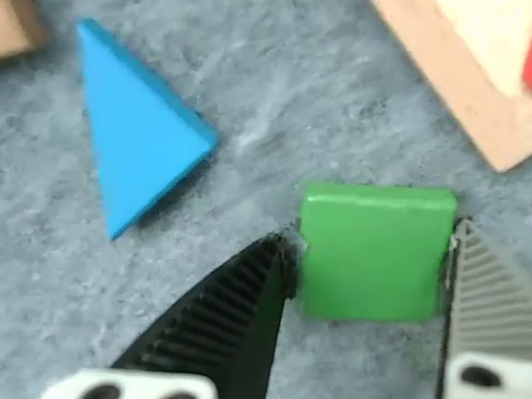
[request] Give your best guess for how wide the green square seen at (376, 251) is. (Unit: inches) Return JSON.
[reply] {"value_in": 1.3}
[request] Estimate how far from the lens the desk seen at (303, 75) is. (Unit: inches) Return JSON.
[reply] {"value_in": 4.0}
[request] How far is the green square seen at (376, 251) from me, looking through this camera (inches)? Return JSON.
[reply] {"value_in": 4.4}
